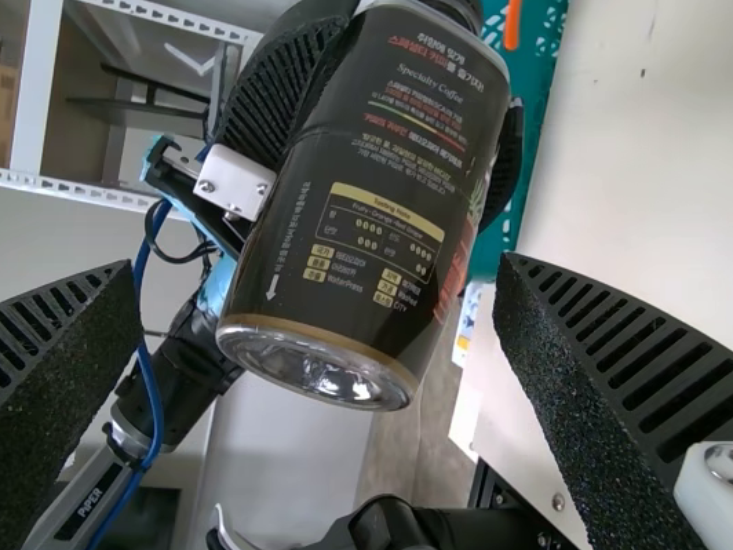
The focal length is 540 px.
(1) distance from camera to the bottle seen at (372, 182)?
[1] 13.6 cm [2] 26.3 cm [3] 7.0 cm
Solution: 1
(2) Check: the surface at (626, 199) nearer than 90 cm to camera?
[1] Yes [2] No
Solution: 1
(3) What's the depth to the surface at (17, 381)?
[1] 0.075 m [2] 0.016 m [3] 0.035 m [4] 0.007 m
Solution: 1
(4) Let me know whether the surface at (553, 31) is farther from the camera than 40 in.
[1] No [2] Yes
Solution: 1
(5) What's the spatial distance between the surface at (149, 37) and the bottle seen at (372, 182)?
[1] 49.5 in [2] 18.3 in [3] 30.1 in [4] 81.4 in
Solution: 1
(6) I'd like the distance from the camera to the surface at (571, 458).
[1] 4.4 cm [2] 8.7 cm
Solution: 2
